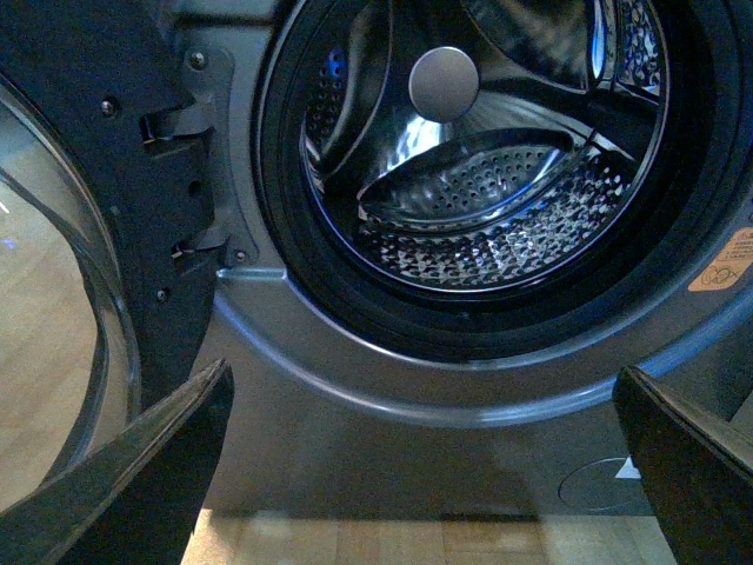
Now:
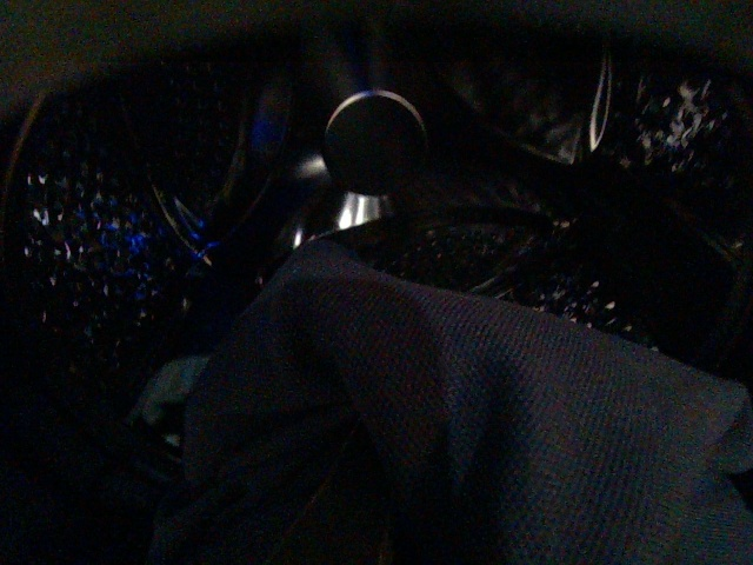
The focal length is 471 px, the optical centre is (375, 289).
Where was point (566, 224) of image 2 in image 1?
[583, 140]
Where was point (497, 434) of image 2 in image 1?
on the gripper
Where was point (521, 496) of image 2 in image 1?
on the gripper
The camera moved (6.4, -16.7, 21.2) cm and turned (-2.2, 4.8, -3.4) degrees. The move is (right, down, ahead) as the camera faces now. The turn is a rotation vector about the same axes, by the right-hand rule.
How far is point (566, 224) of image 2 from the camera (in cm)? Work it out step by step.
In image 1: (583, 140)
Lens distortion: small
Corrected for the turn = (583, 140) rotated by (2.2, -4.8, 3.4) degrees = (548, 136)
Disparity in y = 136 - 224 = -88 px
Pixels from centre = 136 - 289 = -153 px
Depth = (focal length * move down - pixels from centre * move ahead) / disparity = (471 * (-16.7) - (-153) * 21.2) / (-88) = (-7865.7 - (-3243.6)) / (-88) = -4622.1 / (-88) = 52.5 cm
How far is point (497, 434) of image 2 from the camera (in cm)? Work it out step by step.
In image 1: it moves with the camera, so can't triangulate
Estimated depth ≈ 6.7 cm
